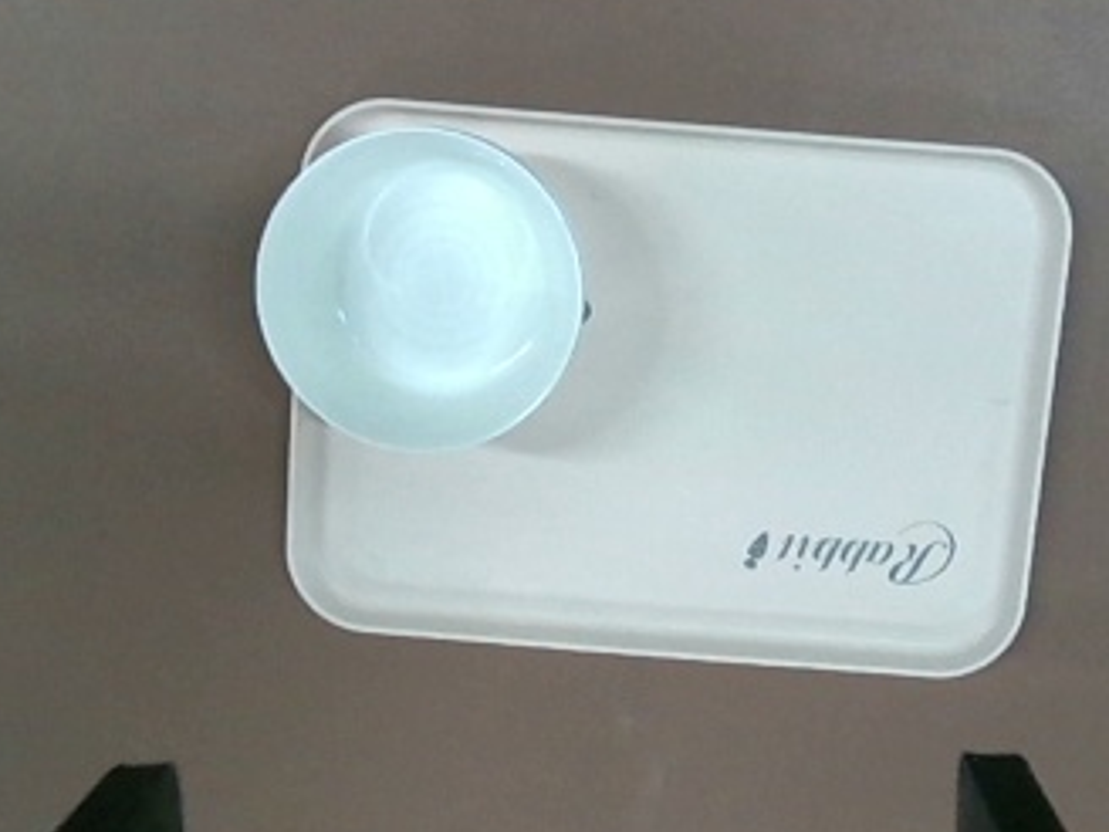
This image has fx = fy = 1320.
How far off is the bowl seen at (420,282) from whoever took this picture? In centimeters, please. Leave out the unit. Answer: 51.9
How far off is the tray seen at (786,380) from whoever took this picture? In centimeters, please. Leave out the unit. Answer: 54.1
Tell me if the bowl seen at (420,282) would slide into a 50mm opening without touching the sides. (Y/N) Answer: N
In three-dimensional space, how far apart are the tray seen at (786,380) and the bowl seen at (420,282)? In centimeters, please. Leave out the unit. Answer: 15.3
